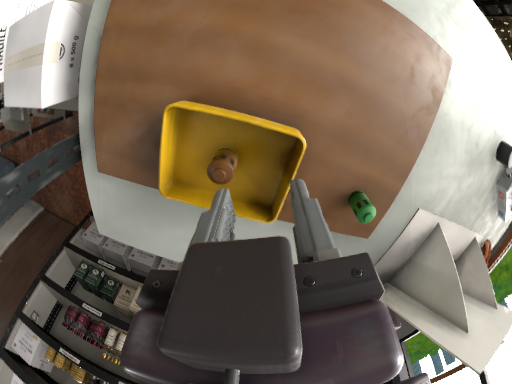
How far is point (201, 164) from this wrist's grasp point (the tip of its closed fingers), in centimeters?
8.6

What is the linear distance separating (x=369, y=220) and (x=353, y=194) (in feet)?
0.12

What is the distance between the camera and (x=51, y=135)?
1012 millimetres

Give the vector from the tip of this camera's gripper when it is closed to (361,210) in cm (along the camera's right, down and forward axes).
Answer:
(10.9, 1.4, 3.3)

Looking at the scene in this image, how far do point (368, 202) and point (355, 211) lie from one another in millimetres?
18

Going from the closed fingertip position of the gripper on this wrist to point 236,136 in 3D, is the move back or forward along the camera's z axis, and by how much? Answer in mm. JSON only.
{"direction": "forward", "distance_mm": 31}

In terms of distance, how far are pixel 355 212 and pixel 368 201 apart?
20 millimetres

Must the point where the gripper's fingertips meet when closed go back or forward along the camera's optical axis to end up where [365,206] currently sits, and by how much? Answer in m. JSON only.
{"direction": "forward", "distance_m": 0.032}

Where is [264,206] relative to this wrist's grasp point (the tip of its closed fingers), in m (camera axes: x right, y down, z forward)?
(0.005, 0.011, 0.071)

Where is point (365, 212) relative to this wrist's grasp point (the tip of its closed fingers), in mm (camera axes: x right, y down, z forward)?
(113, 17, 32)

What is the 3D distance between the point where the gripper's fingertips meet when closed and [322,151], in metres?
0.09

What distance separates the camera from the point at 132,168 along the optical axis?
0.21 m

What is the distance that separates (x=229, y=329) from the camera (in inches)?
1.30

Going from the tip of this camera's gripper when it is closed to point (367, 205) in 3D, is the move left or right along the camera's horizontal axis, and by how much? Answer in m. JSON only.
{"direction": "right", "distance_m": 0.116}

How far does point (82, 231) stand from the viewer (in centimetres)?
151.7

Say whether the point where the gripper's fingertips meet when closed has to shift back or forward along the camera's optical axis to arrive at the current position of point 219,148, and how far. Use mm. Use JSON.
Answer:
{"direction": "forward", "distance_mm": 38}

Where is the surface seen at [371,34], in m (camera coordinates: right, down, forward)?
(0.114, -0.155, 0.128)

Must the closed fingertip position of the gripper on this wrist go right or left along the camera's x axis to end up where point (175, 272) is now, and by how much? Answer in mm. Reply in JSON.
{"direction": "left", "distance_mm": 39}

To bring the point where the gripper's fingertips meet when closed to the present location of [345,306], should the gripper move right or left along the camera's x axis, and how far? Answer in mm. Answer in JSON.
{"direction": "right", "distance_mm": 24}

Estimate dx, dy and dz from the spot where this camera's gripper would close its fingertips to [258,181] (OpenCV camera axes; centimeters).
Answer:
(-0.2, -1.7, 5.6)
